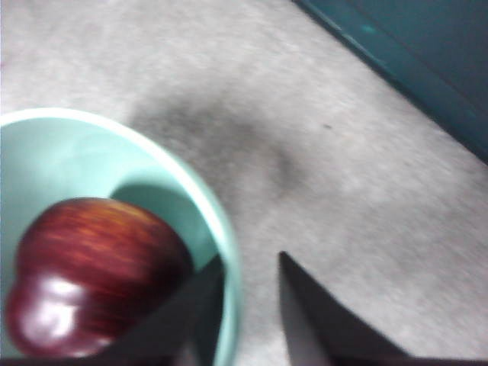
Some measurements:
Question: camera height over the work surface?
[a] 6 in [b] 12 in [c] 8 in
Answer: a

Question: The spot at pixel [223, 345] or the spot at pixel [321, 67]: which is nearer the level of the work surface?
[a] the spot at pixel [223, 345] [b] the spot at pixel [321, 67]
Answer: b

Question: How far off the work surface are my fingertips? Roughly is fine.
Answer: 1 in

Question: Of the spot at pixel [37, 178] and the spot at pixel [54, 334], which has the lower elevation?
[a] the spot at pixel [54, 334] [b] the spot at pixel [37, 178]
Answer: b

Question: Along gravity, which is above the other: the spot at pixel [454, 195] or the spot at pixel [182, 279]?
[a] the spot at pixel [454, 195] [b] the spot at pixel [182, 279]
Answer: b

